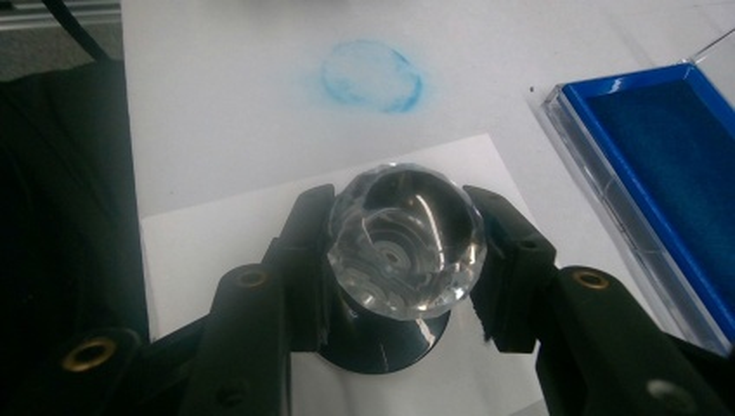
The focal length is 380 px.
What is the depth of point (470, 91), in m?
0.19
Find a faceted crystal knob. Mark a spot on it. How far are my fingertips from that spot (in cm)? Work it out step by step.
Where the fingertips would meet: at (396, 229), depth: about 11.2 cm
Faceted crystal knob: at (406, 229), depth: about 8.8 cm
Ahead = object depth - fingertip depth = 8.8 - 11.2 = -2.4 cm
Right of the fingertips: about 0.0 cm
Down from the fingertips: about -0.1 cm
Straight-line distance = sqrt(ahead^2 + right^2 + down^2) = sqrt((-2.4)^2 + 0.0^2 + (-0.1)^2) = 2.4 cm
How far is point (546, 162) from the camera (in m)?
0.17
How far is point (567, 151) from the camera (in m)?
0.18
